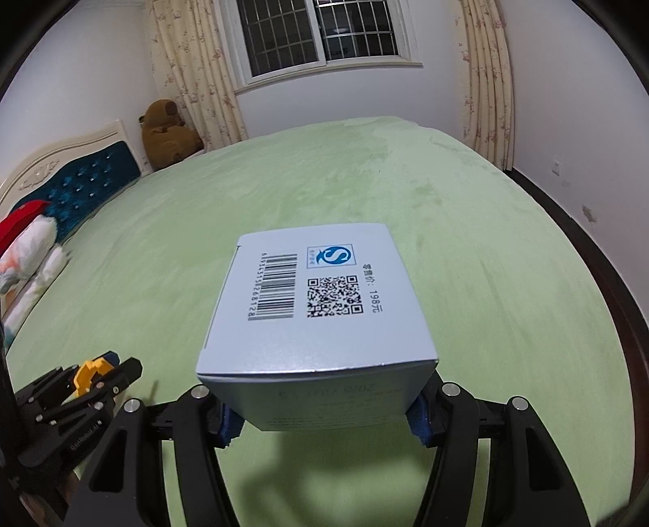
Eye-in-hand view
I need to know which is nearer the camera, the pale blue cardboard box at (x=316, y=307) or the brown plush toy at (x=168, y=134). the pale blue cardboard box
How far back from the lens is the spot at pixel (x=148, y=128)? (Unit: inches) 54.9 in
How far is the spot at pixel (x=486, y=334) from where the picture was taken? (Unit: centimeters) 15.1 cm
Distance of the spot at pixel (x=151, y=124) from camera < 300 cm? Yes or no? yes
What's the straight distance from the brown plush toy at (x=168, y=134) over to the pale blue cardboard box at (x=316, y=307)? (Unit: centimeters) 231.1 cm
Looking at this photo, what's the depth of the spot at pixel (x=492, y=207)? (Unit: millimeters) 273 mm
